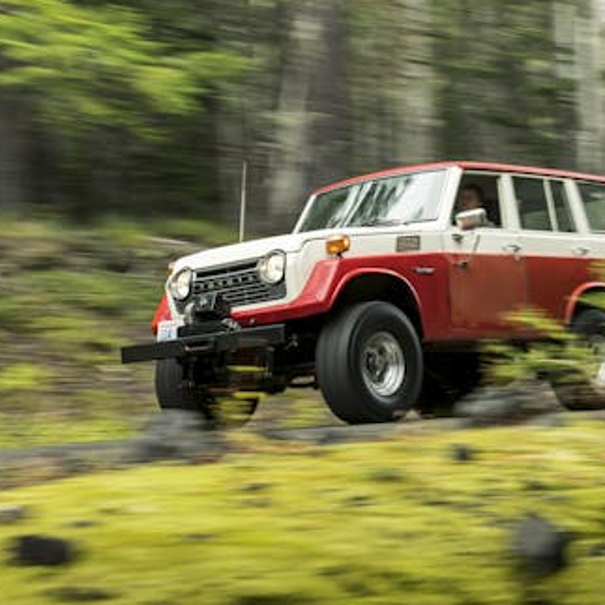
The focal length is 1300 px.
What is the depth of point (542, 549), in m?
4.70
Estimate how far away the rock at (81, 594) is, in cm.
405.1
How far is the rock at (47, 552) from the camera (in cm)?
424.2
